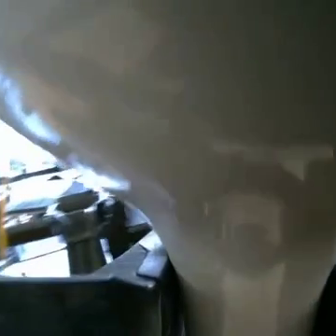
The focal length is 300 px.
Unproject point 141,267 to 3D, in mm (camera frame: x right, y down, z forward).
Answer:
(-5, 21, 65)

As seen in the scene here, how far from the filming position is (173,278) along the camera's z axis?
0.239 ft

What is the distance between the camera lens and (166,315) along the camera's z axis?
2.75 inches

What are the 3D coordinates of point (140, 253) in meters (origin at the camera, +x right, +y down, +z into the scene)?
(-0.006, 0.020, 0.072)

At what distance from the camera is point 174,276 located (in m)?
0.074

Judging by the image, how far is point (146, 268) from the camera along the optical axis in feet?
0.212

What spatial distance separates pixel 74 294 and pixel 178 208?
0.103 feet

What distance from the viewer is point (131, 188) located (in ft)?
0.219

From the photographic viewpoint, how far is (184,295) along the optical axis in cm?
7.6

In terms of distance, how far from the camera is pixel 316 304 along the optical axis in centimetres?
6.4

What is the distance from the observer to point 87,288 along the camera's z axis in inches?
1.46

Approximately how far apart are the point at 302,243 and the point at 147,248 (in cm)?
3.6

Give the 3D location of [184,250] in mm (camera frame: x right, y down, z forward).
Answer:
(4, 19, 68)

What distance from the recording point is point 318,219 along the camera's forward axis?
58 mm
